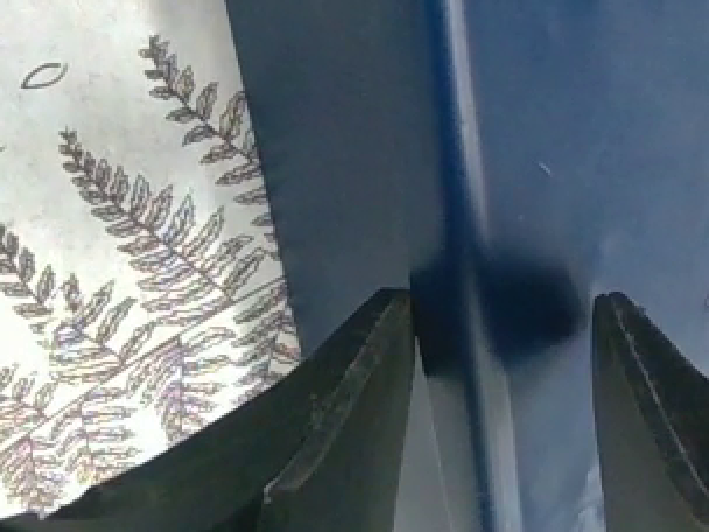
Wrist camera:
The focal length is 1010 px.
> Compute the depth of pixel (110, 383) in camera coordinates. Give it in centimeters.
18.2 cm
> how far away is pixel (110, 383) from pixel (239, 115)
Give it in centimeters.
5.1 cm
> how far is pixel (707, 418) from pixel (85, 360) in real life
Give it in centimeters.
11.6 cm
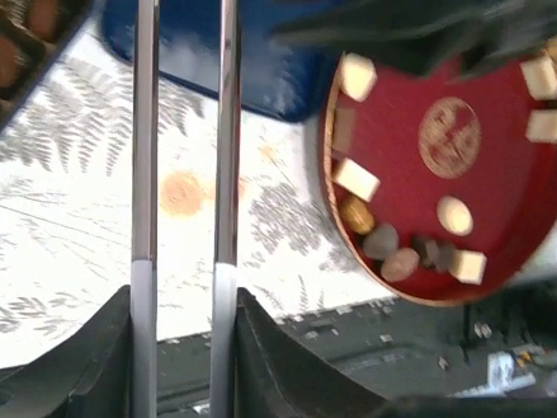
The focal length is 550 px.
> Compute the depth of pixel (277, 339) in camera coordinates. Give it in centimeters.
10.2 cm
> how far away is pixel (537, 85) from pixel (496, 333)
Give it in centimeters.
24.8 cm
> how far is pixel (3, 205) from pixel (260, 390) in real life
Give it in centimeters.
32.6 cm
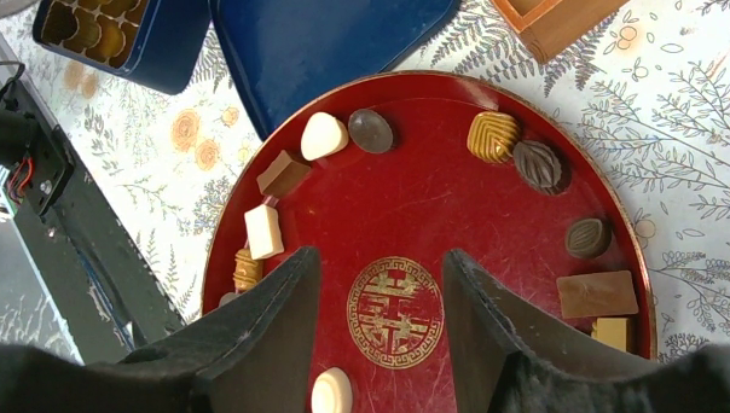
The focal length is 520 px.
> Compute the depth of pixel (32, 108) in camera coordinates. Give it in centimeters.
61.8 cm
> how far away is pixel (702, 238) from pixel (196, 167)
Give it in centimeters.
37.8 cm
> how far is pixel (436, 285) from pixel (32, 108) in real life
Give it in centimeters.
55.0 cm
